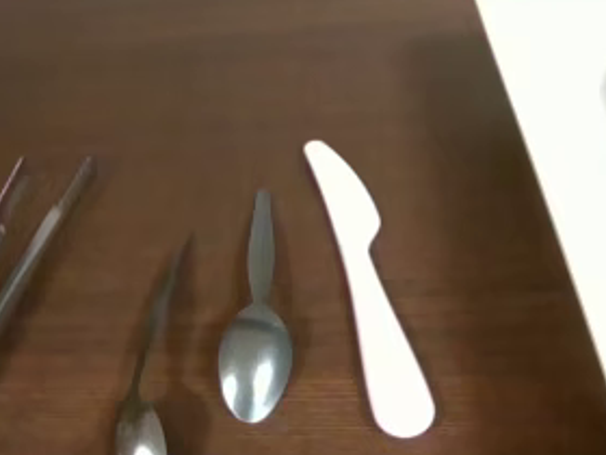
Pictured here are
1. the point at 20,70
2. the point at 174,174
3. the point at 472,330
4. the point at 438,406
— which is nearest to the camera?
the point at 438,406

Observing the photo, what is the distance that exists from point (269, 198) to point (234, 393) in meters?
0.12

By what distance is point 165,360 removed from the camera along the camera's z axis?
28.8 centimetres

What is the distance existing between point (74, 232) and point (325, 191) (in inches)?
5.02

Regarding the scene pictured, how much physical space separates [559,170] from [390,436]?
127 mm

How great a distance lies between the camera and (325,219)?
1.106 ft

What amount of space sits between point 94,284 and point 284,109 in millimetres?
153

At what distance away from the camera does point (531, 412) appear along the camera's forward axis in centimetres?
25.4

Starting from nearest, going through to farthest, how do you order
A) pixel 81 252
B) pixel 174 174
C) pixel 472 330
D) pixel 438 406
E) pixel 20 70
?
1. pixel 438 406
2. pixel 472 330
3. pixel 81 252
4. pixel 174 174
5. pixel 20 70

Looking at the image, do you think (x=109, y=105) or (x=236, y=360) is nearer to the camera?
(x=236, y=360)

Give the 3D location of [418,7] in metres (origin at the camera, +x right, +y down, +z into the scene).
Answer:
(0.079, -0.149, 0.478)

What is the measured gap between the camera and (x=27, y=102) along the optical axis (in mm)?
447

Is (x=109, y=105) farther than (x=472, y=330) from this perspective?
Yes

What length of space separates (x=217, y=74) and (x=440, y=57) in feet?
0.46

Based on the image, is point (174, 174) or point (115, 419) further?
point (174, 174)

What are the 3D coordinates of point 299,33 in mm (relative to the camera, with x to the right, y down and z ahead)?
(-2, -130, 470)

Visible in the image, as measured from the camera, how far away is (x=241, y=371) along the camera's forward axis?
266 millimetres

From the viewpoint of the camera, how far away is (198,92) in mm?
432

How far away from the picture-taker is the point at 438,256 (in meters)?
0.31

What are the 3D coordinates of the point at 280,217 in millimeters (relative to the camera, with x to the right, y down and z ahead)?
(-11, -5, 342)

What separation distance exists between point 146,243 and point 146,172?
0.06 m

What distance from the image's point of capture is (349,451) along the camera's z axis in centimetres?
25.1

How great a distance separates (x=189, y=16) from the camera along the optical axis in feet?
1.66
